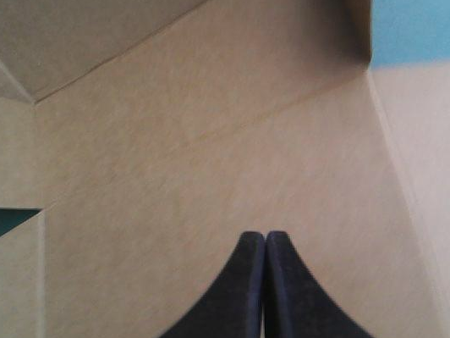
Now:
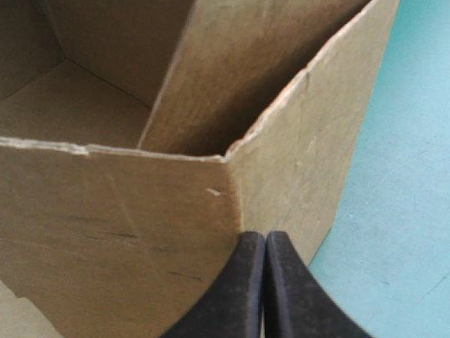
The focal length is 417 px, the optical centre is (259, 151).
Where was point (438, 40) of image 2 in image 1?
out of view
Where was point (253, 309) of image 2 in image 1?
on the gripper
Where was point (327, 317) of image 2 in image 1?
on the gripper
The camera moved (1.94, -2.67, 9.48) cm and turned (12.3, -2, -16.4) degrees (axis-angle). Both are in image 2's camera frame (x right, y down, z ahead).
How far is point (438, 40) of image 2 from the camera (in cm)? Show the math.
Match in image 1: out of view, so can't triangulate
Depth ≈ 39.6 cm
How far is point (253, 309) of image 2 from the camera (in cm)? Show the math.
Match in image 1: it moves with the camera, so can't triangulate
Depth ≈ 8.0 cm
